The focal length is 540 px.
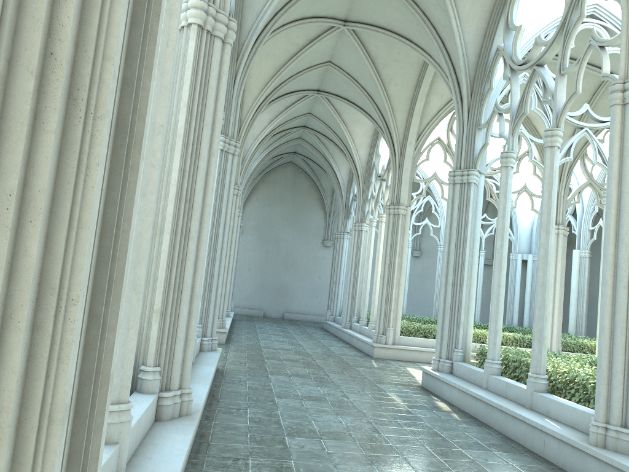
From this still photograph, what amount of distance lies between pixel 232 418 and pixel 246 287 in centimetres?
2043

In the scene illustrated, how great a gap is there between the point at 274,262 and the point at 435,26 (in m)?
17.9

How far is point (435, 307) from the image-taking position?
2342cm

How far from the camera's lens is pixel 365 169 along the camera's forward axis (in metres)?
19.2

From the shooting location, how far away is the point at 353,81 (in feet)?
49.1

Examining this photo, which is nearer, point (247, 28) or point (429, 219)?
point (247, 28)

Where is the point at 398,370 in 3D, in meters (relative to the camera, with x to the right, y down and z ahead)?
(1.87, 2.99, 12.14)

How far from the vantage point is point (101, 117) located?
1221 mm

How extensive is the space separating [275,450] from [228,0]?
4373mm

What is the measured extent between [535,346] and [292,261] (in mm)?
20339

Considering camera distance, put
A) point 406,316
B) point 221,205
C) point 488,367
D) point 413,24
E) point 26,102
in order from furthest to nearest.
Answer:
point 406,316 → point 413,24 → point 221,205 → point 488,367 → point 26,102

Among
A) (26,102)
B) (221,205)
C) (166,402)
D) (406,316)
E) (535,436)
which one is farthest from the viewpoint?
(406,316)

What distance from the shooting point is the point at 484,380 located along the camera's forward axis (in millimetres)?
8302

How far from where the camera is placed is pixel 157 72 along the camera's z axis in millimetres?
3371

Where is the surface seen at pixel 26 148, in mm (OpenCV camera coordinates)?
(-587, -178, 1109)

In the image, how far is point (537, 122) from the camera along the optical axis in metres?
15.3

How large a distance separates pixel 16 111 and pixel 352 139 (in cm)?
1798

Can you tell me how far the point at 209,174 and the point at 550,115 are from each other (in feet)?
26.1

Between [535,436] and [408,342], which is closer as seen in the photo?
[535,436]

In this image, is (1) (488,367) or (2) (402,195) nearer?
(1) (488,367)

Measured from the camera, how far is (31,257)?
1108 mm

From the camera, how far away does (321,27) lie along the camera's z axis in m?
12.9

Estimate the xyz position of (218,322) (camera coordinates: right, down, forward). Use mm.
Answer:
(-2425, 2177, 13744)
